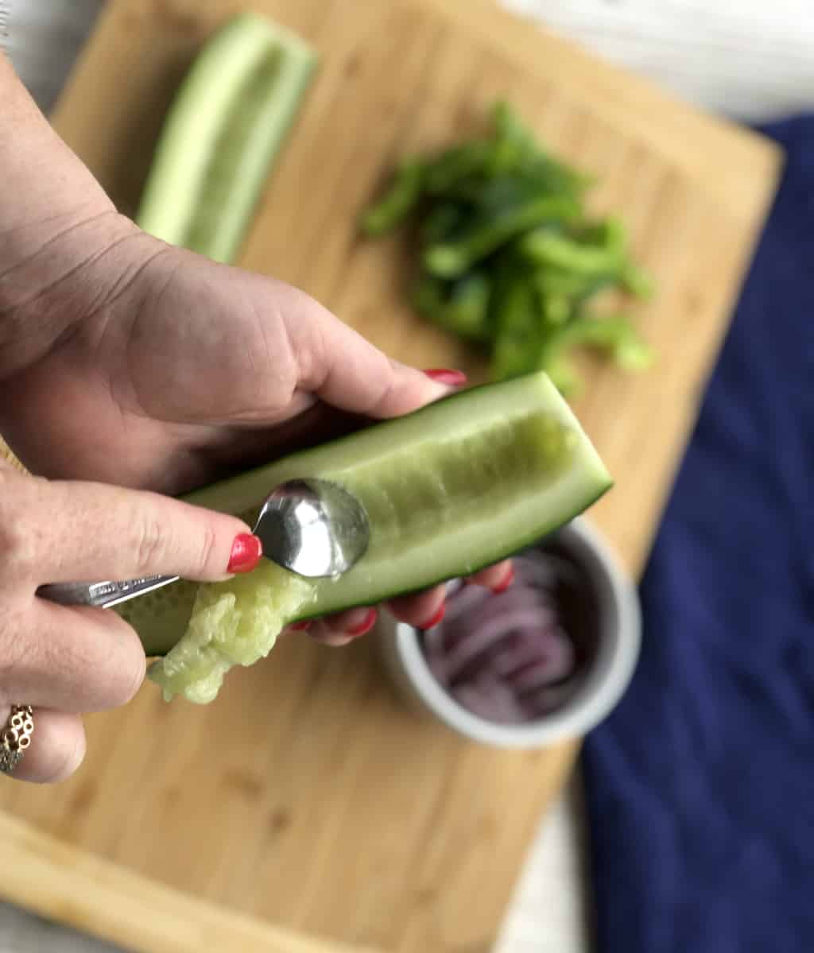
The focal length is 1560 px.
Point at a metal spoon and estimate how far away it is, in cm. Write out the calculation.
Pixel: (283, 534)
Endpoints: (37, 594), (366, 513)
Apparent span = sqrt((366 - 37)**2 + (594 - 513)**2) = 339 px
Real span ~ 10.2 cm
Depth = focal length * real span / apparent span = 1560 * 10.2 / 339 = 46.9 cm
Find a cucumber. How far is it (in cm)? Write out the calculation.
Pixel: (412, 511)
Endpoints: (145, 648), (575, 423)
Apparent span = sqrt((575 - 145)**2 + (648 - 423)**2) = 485 px
Real span ~ 15.2 cm
Depth = focal length * real span / apparent span = 1560 * 15.2 / 485 = 48.9 cm
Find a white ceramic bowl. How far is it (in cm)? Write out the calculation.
Pixel: (594, 670)
Endpoints: (418, 708), (640, 614)
Apparent span = sqrt((640 - 418)**2 + (708 - 614)**2) = 241 px
Real span ~ 9.0 cm
Depth = focal length * real span / apparent span = 1560 * 9.0 / 241 = 58.3 cm
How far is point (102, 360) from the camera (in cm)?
49.2
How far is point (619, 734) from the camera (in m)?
0.711
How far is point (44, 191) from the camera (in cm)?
47.9
